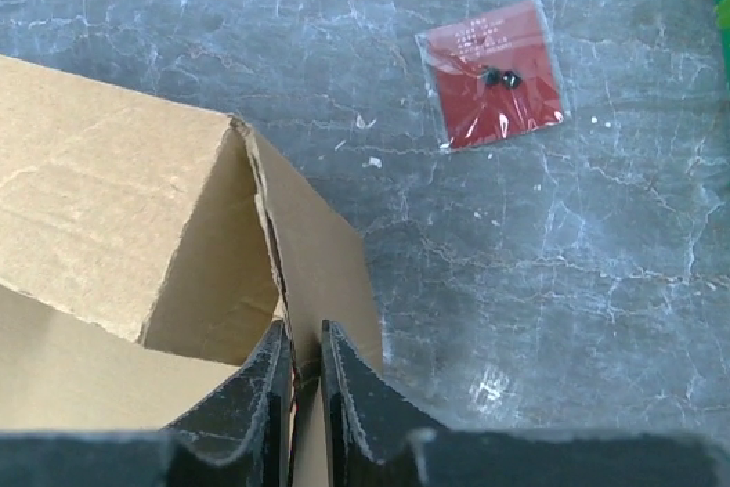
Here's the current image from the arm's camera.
(1) Would a person carrying the cardboard at (96, 246) over to the red packet have to move it toward the right or the left side of the photo?
Solution: right
(2) Is the red packet more than 10 centimeters wide from edge to edge?
Solution: nope
(3) To bring the red packet over to the cardboard at (96, 246), does the robot need to move it down or up in the image?
Solution: down
(4) Quick one: is the red packet closer to the lens than the cardboard at (96, 246), or farther?
Solution: farther
